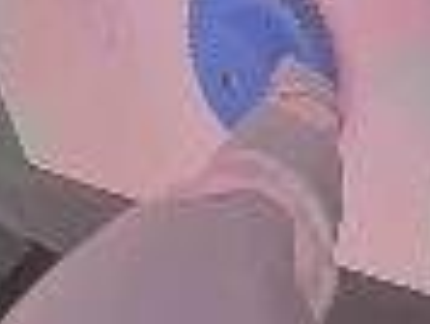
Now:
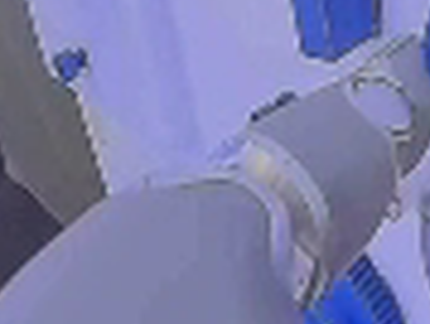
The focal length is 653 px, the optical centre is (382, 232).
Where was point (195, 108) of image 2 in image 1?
out of view
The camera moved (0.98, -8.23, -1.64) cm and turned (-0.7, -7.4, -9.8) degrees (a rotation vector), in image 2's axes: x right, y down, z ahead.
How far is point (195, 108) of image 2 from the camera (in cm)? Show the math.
In image 1: out of view, so can't triangulate
Estimated depth ≈ 26.6 cm
